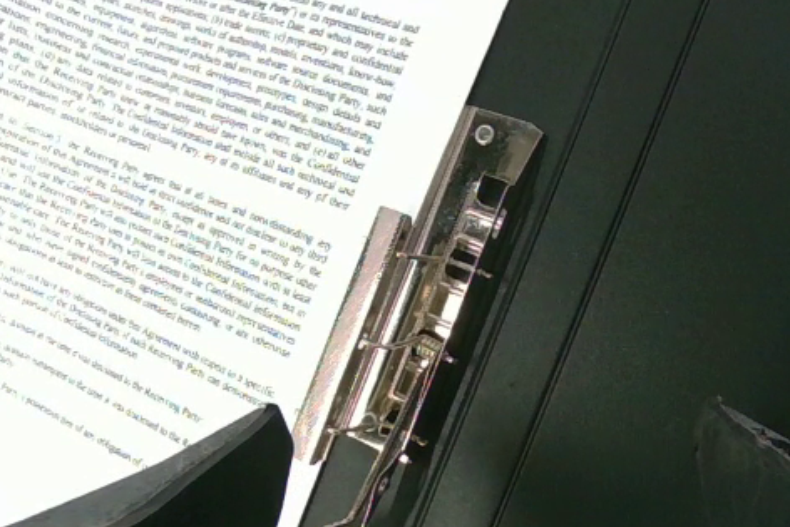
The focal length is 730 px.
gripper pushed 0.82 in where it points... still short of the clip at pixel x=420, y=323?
yes
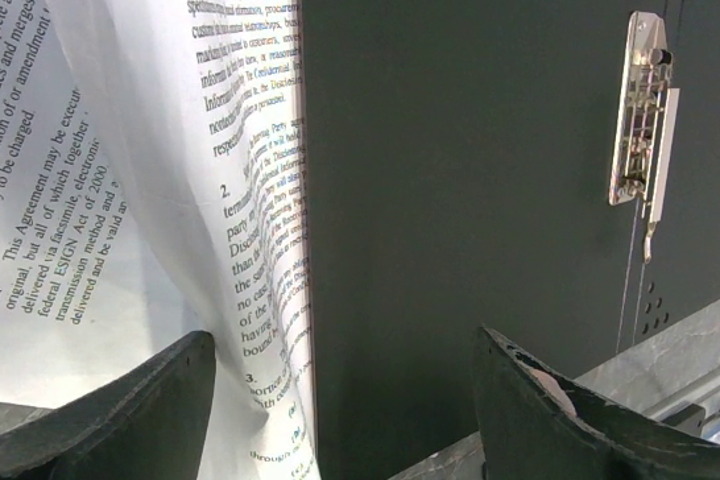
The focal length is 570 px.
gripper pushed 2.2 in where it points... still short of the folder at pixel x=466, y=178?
yes
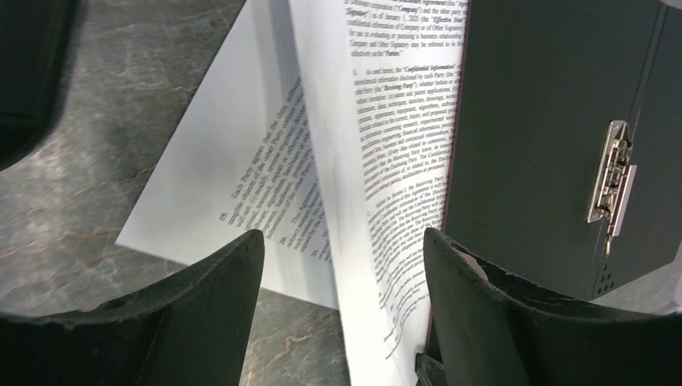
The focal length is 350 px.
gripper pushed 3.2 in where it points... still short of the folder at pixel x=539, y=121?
yes
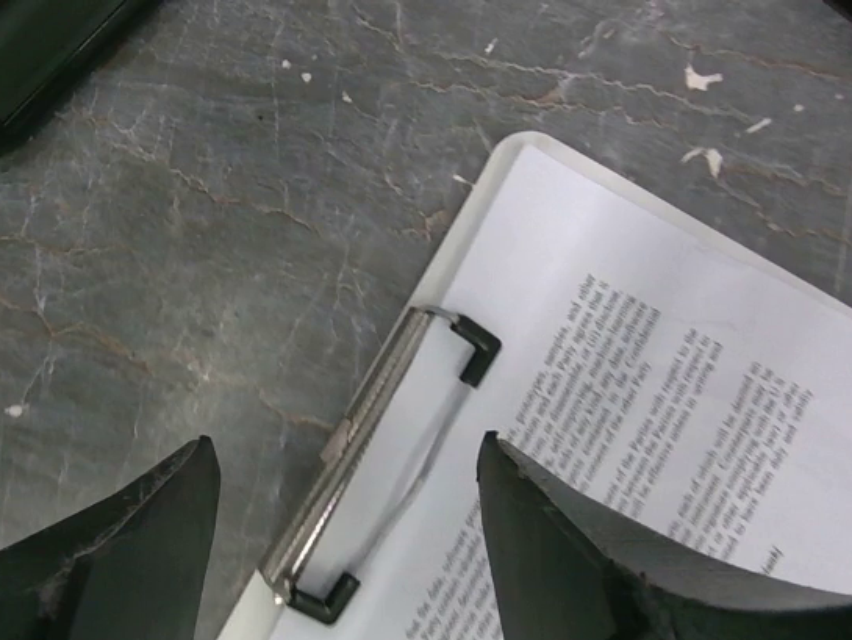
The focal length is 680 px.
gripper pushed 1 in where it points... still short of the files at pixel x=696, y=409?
yes
